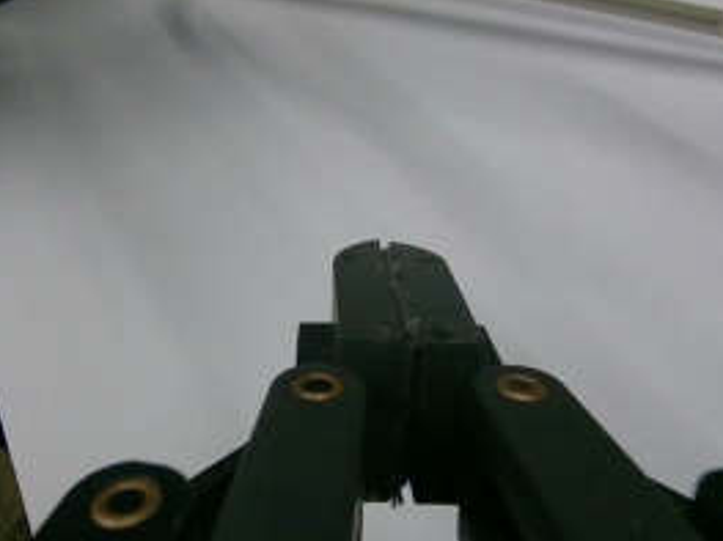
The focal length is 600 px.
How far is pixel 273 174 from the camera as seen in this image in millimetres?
260

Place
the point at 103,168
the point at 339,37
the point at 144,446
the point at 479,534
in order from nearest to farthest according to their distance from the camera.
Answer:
the point at 479,534, the point at 144,446, the point at 103,168, the point at 339,37

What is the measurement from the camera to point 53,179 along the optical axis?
0.285 m

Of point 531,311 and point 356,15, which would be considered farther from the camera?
point 356,15

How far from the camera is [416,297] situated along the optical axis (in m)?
0.085

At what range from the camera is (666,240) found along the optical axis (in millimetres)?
210

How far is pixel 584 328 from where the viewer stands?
0.198m

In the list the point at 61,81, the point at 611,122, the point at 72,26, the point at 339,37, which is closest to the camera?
the point at 611,122

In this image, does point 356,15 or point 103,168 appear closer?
point 103,168

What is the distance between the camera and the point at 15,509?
24.3cm

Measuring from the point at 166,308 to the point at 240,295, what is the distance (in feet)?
0.101

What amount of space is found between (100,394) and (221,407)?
0.049 meters

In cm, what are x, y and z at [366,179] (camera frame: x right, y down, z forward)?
(0.2, -3.8, 24.9)

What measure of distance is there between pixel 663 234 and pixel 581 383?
0.211 feet

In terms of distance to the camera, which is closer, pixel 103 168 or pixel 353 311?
pixel 353 311

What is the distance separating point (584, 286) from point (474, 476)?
5.93 inches

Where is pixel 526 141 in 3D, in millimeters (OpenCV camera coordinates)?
(67, -53, 245)

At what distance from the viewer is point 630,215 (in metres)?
0.218

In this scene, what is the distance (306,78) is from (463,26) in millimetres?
81

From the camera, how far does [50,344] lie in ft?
0.761

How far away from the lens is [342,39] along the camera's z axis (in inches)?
11.95

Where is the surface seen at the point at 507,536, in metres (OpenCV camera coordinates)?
(0.015, 0.028, 0.063)

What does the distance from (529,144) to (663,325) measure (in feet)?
0.294
